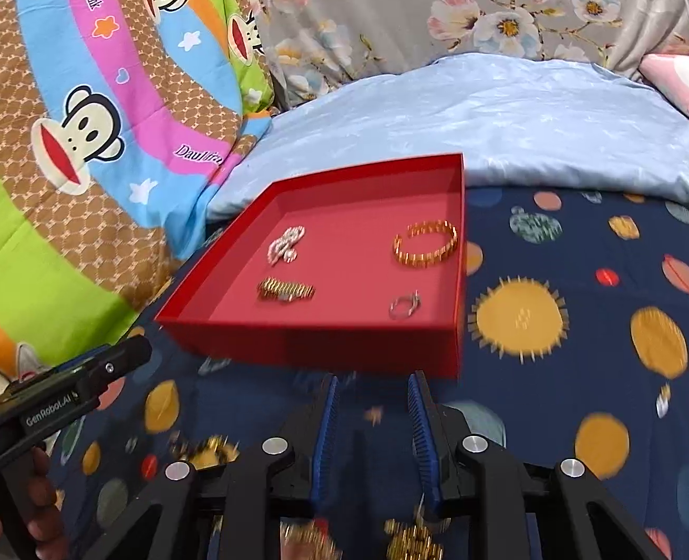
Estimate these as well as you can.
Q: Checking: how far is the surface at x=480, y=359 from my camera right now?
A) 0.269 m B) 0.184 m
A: B
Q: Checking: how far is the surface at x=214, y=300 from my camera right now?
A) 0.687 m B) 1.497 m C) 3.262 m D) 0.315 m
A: D
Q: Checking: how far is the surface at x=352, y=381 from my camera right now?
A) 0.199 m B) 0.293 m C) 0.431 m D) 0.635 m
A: A
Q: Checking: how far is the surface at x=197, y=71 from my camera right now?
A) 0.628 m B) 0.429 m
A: A
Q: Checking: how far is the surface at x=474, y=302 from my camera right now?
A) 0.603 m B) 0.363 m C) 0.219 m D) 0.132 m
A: C
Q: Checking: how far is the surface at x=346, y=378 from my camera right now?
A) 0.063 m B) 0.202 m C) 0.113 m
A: B
